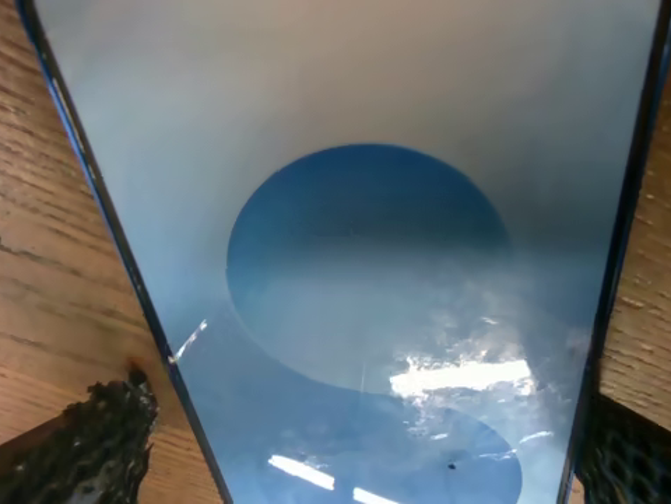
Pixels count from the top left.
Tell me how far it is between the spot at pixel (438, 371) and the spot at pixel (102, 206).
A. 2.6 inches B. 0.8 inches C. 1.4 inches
A
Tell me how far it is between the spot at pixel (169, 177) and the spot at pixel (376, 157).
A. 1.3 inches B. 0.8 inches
A
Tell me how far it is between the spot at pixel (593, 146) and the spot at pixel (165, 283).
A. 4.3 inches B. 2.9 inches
B
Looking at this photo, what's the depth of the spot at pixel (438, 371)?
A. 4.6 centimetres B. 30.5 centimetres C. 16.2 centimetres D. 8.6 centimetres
D
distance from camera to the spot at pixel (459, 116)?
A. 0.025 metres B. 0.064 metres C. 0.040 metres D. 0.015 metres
B
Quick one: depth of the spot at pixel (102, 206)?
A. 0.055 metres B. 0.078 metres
B
